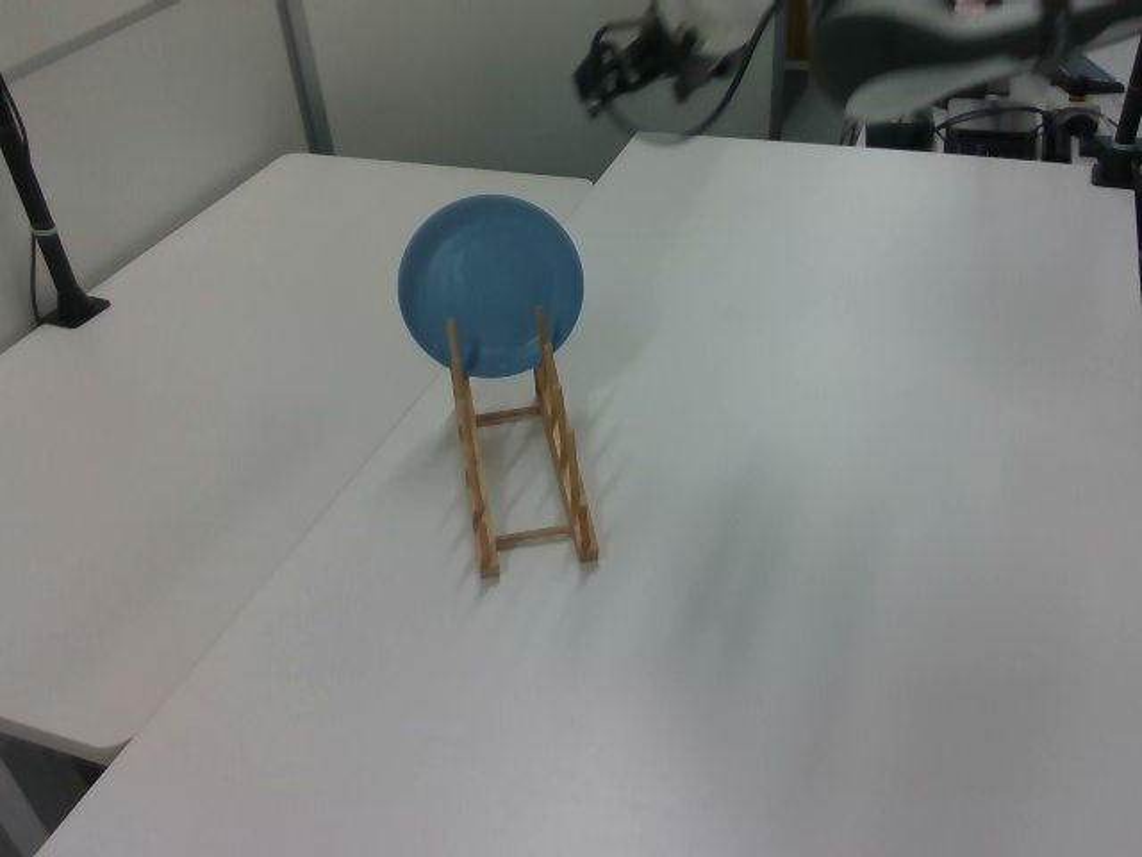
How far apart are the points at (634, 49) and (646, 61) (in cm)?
1.7
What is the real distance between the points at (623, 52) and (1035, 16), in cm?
32.8
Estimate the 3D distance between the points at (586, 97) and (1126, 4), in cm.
42.3
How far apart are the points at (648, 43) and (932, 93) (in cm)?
24.5
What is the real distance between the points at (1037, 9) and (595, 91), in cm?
36.2
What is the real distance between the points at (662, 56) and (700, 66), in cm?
3.2
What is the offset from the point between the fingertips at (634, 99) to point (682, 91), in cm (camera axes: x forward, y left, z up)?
0.0, -4.6, 0.7
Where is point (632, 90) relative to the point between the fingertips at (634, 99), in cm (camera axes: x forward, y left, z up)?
-7.4, 0.6, -1.4
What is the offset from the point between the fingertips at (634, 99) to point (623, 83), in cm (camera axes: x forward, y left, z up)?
-7.5, 1.4, -0.9
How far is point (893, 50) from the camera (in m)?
0.739
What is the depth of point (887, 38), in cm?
74.2
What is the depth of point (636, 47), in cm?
91.8
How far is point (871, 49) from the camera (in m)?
0.743
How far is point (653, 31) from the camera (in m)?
0.884
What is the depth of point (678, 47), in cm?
87.2
